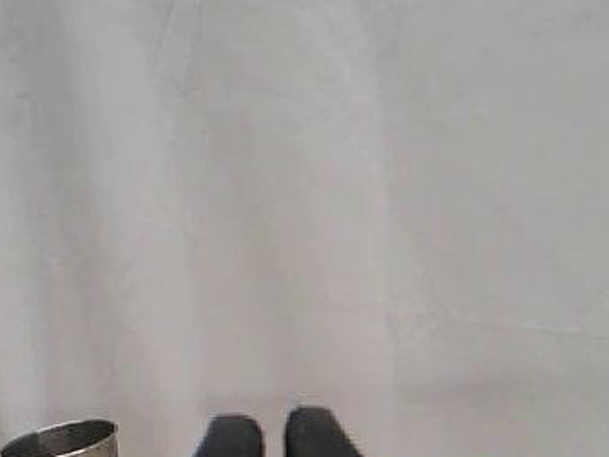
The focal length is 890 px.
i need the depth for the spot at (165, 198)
766 millimetres
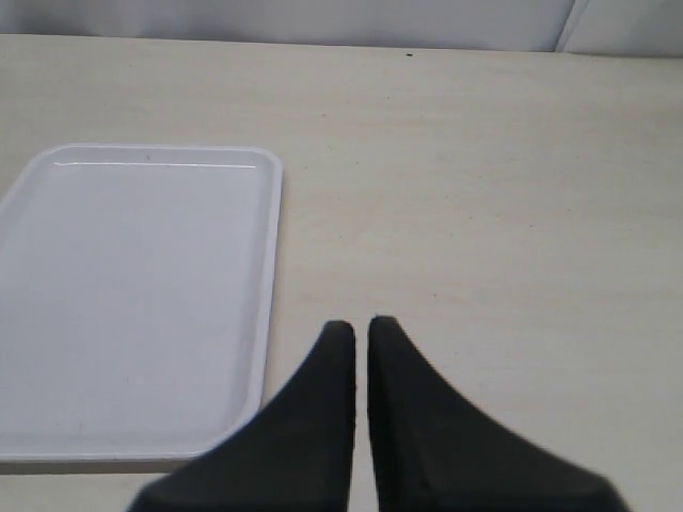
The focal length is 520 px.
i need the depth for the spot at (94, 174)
432 millimetres
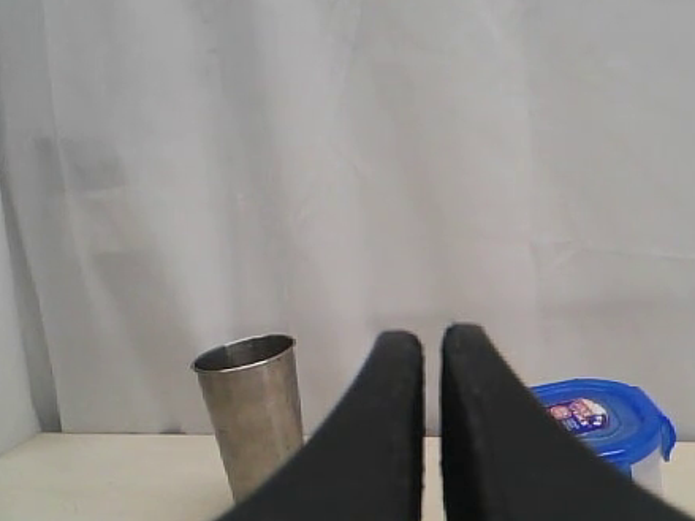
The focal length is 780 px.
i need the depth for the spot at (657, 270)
676 millimetres
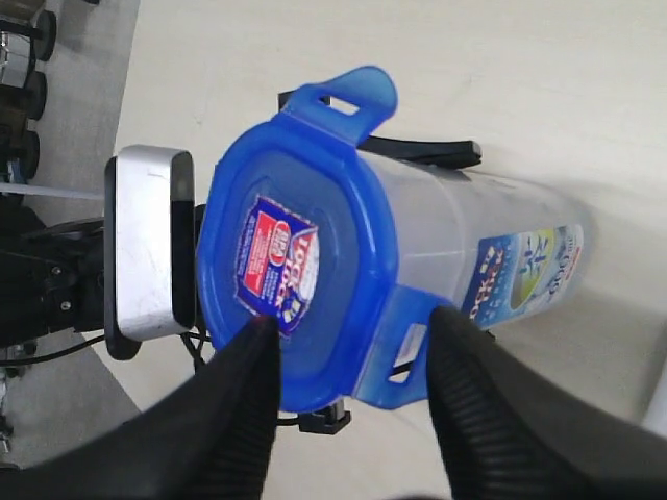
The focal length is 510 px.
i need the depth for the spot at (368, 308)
133 millimetres
